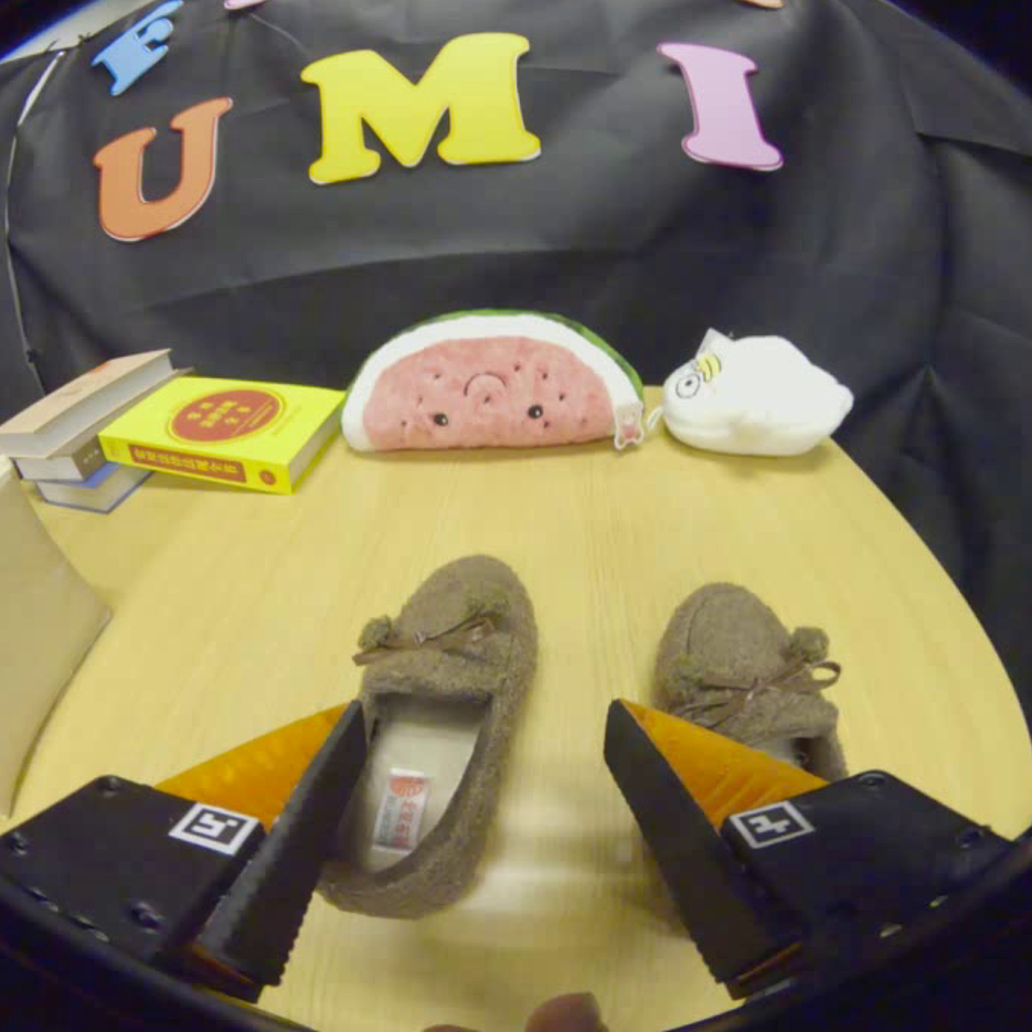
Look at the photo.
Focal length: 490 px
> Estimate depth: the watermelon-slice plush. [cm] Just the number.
43.4
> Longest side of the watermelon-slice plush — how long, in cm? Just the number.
27.3
